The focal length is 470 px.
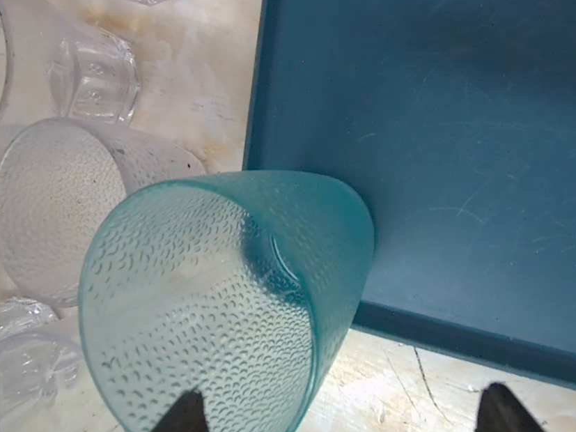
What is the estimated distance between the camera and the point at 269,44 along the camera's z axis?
0.239 metres

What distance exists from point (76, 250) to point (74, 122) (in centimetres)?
4.9

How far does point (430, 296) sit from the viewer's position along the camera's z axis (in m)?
0.229

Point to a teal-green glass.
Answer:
(221,319)

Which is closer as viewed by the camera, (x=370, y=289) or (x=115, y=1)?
(x=370, y=289)

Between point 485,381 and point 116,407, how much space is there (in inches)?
6.50

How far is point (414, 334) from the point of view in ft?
0.764

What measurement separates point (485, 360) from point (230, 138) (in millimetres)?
167

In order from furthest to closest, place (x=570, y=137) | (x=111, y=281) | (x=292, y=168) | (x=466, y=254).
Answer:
1. (x=292, y=168)
2. (x=466, y=254)
3. (x=570, y=137)
4. (x=111, y=281)

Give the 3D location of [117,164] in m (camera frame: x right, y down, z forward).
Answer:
(-0.067, -0.021, 0.197)

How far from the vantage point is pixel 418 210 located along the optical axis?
22.5cm

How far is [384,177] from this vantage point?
229mm

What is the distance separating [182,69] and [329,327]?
18.4 cm

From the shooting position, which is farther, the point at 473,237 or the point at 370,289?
the point at 370,289

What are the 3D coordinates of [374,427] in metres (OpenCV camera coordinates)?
(0.046, 0.100, 0.252)

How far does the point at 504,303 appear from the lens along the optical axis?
0.710 feet

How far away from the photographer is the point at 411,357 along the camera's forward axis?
24.1cm

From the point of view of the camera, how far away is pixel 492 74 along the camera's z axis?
0.667ft
